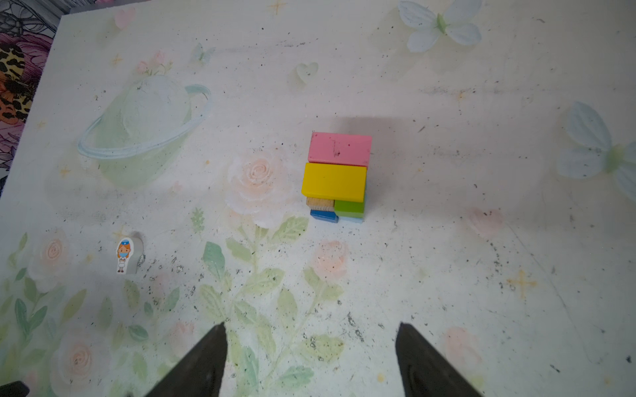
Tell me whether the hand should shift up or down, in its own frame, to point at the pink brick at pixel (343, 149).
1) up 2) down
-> 1) up
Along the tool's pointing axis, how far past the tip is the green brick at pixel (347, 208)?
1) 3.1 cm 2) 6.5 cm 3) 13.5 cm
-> 3) 13.5 cm
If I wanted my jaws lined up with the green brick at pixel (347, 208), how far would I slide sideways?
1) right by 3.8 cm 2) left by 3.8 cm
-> 1) right by 3.8 cm
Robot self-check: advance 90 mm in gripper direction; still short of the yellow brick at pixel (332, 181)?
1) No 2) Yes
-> 2) Yes
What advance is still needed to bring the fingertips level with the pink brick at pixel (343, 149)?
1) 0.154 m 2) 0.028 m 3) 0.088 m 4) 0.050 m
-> 1) 0.154 m
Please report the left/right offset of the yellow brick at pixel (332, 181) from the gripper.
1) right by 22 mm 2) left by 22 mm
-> 1) right by 22 mm
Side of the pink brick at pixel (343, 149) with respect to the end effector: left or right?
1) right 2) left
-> 1) right
